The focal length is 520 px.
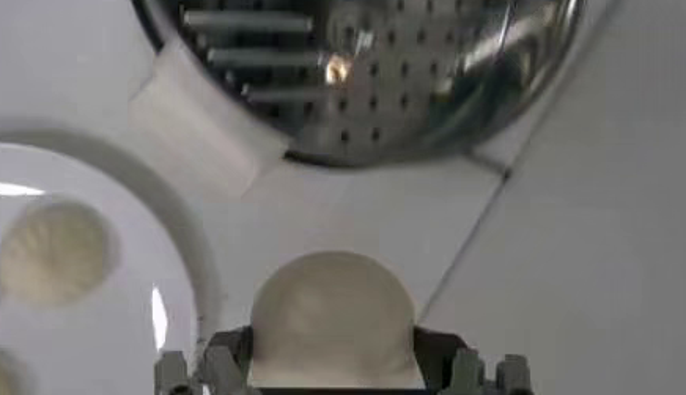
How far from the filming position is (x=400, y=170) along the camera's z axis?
0.54 meters

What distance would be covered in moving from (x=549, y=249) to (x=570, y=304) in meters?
0.07

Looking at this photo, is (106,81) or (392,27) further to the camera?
(106,81)

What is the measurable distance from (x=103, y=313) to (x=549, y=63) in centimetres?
40.0

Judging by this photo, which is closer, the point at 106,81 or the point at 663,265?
the point at 106,81

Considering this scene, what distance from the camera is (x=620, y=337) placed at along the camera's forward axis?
660mm

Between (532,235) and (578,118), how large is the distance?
0.476 ft

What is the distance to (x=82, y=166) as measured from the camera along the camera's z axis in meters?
0.40

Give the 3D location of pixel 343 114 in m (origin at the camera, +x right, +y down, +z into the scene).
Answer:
(0.000, -0.057, 0.359)

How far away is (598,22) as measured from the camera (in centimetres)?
62.5

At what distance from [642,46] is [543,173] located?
210 millimetres

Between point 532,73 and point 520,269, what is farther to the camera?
point 520,269

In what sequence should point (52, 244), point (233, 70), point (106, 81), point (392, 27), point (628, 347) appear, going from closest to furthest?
point (233, 70) → point (392, 27) → point (52, 244) → point (106, 81) → point (628, 347)

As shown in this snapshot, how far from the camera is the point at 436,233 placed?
556mm

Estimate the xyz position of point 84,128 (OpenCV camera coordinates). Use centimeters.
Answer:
(-22.2, -5.9, 42.9)

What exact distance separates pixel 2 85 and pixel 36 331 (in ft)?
0.68

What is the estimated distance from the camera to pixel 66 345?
0.42 m

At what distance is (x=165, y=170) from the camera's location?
0.46 meters

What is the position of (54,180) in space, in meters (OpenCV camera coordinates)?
(-0.235, -0.014, 0.403)

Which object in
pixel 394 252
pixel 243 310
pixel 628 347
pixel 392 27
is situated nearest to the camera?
pixel 392 27

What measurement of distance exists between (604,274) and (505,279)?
147 mm

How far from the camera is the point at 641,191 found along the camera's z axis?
66.0 cm

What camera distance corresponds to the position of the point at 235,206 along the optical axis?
47.8 centimetres
